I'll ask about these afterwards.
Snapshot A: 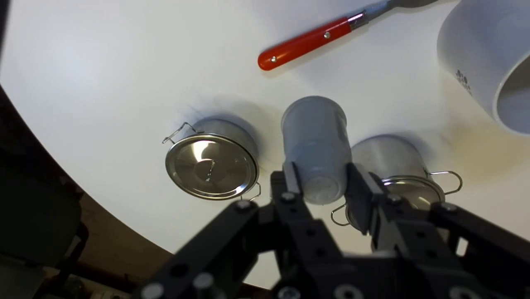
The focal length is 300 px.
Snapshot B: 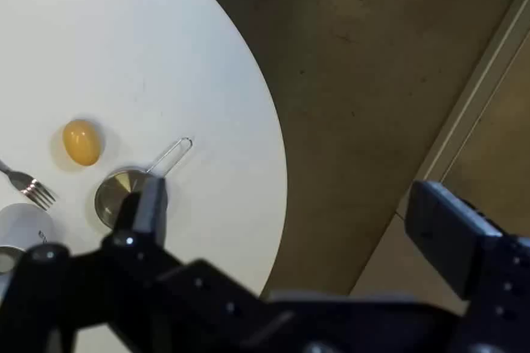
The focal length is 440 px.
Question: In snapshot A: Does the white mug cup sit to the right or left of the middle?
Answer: Right.

